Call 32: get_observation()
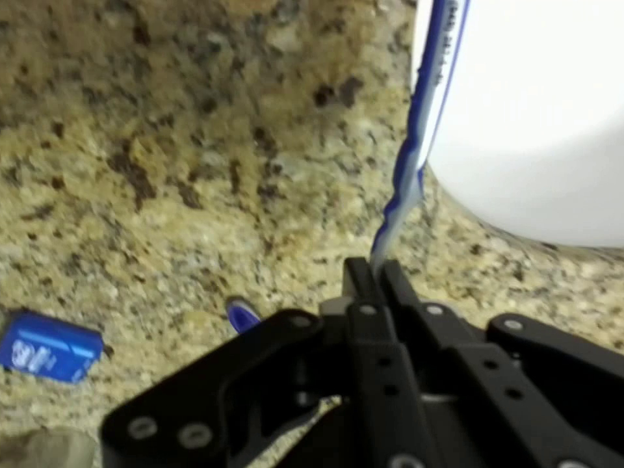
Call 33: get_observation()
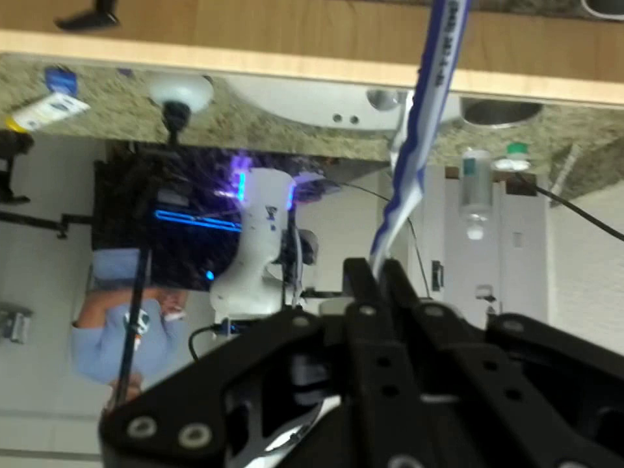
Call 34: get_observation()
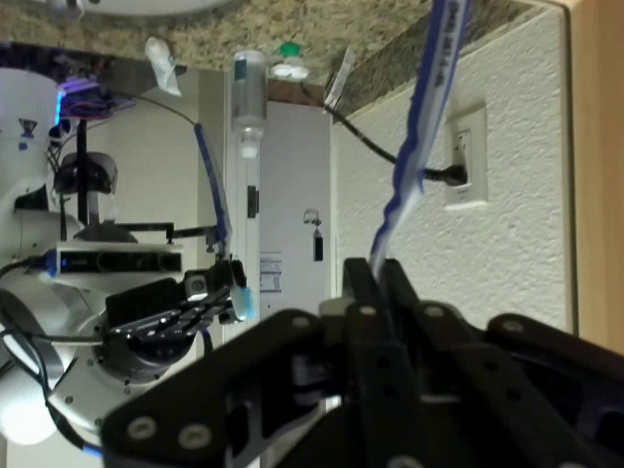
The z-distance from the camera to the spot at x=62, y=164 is 52.4in.
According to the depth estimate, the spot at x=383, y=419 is 3.1in from the camera.
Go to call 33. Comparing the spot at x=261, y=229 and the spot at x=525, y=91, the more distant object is the spot at x=261, y=229.
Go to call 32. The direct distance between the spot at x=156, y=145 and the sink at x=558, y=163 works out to 8.0in.
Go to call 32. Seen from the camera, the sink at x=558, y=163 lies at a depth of 10.1in.
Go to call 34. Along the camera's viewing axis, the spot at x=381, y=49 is 28.4in out.
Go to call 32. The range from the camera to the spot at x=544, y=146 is 9.6in.
